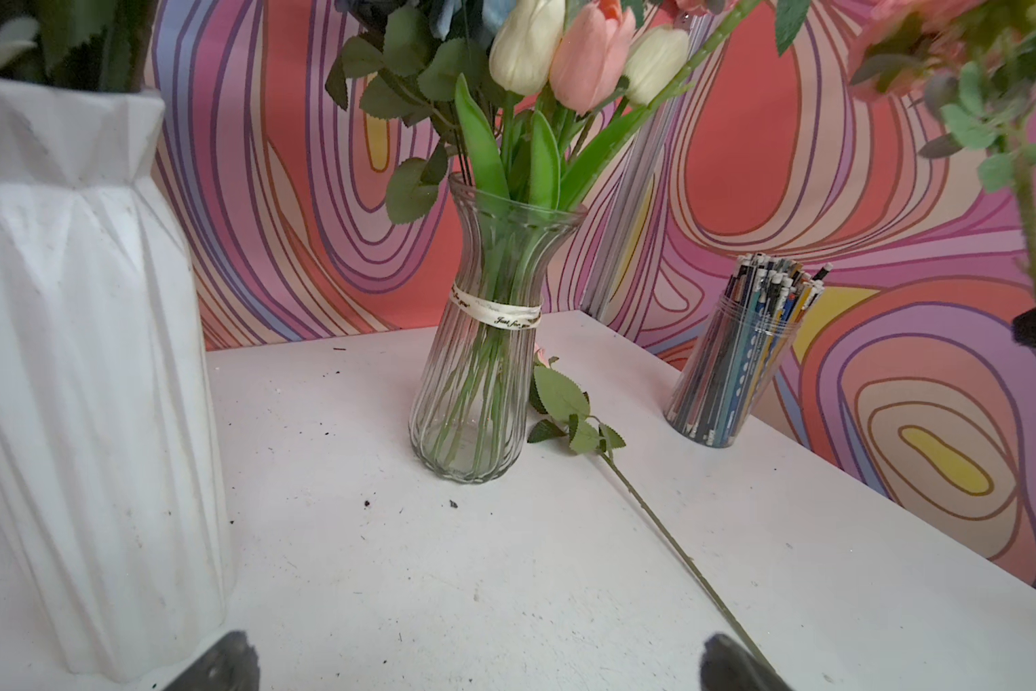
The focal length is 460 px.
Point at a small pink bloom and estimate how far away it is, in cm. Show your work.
Position in the image: (591, 55)
Endpoints: (561, 40), (623, 68)
Apparent size = sqrt((623 - 561)**2 + (68 - 40)**2) = 68 px
Real size ~ 3.1 cm
Depth = focal length * real size / apparent size = 460 * 3.1 / 68 = 21.0 cm
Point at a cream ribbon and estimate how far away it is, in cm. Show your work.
Position in the image: (515, 318)
Endpoints: (450, 299), (537, 322)
Apparent size = sqrt((537 - 450)**2 + (322 - 299)**2) = 90 px
Real size ~ 6.5 cm
Depth = focal length * real size / apparent size = 460 * 6.5 / 90 = 33.2 cm
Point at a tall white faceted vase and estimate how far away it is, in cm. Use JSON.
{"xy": [35, 247], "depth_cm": 12.7}
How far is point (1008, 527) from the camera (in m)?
0.50
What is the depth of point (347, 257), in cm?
55.2
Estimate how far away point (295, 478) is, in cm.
35.5
